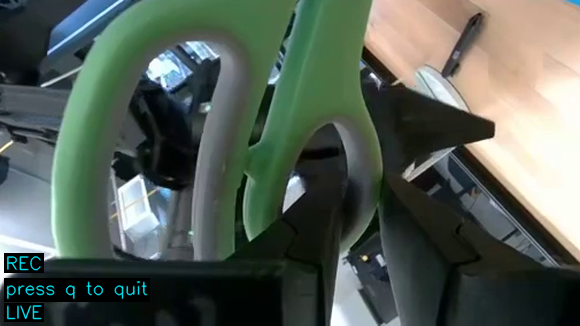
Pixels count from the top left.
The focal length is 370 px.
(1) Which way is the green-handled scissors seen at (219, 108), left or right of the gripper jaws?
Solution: left
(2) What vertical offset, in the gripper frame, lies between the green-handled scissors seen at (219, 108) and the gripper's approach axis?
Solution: up by 28 millimeters
